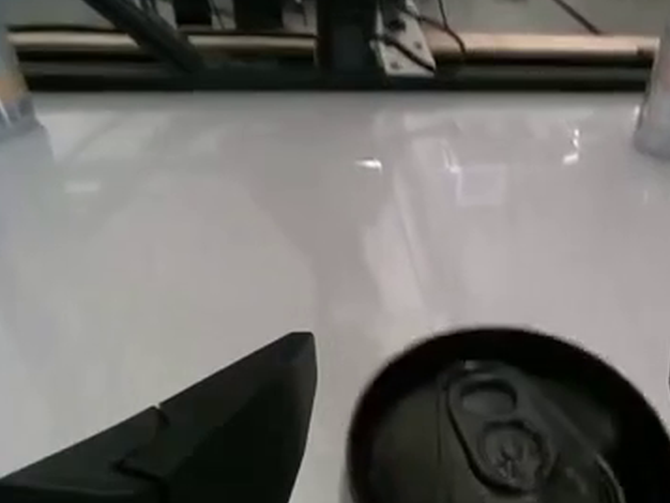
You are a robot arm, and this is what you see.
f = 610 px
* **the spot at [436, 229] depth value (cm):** 41.4
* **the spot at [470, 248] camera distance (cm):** 39.8
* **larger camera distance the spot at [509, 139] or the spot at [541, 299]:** spot at [509, 139]
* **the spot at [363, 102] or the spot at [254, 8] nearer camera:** spot at [363, 102]
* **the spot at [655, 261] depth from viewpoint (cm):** 38.2
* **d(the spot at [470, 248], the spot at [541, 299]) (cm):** 6.3
